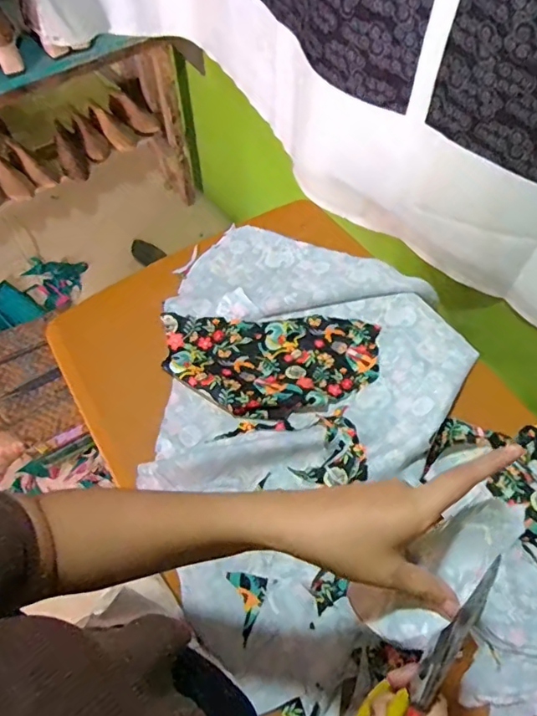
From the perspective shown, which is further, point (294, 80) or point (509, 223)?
point (294, 80)

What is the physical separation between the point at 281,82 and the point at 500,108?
475 mm

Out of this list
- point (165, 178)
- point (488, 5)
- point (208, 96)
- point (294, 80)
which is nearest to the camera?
point (488, 5)

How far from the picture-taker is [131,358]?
0.774 metres

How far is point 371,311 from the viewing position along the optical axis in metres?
0.740

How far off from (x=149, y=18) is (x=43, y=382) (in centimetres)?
86.6

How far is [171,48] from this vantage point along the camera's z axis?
1273mm

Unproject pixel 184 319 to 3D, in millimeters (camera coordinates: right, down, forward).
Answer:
(-115, -53, 706)

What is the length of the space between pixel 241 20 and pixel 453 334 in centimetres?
75.5

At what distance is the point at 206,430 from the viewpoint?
0.656 m

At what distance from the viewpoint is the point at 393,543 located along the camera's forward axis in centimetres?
30.4

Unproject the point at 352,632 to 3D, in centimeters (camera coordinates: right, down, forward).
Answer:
(8.9, 29.0, 54.4)

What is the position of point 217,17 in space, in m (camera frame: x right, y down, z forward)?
(-0.108, -0.714, 1.084)

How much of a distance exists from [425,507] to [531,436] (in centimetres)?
42.7

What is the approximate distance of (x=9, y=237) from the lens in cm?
163.6

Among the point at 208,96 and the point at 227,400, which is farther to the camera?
the point at 208,96

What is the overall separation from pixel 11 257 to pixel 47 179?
1.076 ft

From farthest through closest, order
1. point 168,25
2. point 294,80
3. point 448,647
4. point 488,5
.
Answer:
point 168,25 → point 294,80 → point 488,5 → point 448,647

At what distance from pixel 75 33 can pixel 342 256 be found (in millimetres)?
872

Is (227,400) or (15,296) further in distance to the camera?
(15,296)

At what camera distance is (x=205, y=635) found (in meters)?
0.550

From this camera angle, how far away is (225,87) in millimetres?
1416

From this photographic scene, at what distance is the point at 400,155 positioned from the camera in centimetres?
80.2
